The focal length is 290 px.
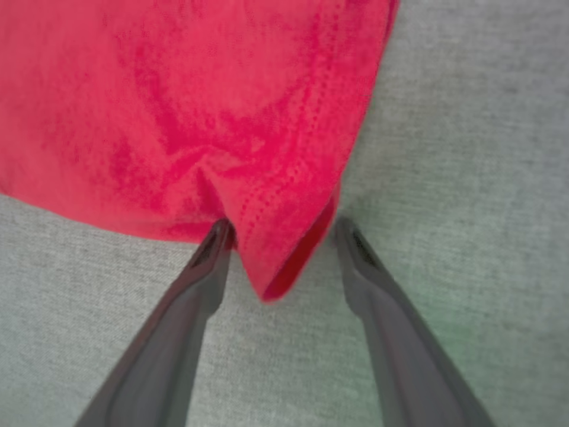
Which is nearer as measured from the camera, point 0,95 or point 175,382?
point 175,382

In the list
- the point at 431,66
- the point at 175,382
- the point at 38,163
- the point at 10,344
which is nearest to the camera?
the point at 175,382

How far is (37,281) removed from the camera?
11.8cm

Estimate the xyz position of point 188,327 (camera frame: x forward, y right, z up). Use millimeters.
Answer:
(69, -23, -27)

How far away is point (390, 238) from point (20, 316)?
15.8cm

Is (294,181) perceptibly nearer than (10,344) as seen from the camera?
Yes

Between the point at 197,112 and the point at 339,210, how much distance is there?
56 millimetres

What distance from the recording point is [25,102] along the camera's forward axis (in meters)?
0.103

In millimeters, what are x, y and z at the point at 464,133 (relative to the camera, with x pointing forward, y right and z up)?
(86, 53, 24)

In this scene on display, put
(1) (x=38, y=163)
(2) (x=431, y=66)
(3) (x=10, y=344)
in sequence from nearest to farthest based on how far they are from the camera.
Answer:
1. (2) (x=431, y=66)
2. (1) (x=38, y=163)
3. (3) (x=10, y=344)

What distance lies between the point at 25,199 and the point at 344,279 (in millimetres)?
127

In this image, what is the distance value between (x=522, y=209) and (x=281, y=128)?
7.5 cm

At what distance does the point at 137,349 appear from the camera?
0.061 metres

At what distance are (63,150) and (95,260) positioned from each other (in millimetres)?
42

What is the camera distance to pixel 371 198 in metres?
0.091

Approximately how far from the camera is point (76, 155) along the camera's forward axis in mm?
103

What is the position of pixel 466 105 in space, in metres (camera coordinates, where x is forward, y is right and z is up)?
(0.085, 0.054, 0.032)

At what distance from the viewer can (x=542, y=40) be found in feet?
0.267

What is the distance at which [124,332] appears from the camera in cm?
11.3

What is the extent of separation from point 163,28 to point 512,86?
10.8 cm

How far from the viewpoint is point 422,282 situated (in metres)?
0.092

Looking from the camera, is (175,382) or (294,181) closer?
(175,382)

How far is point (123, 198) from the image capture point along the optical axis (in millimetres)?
102
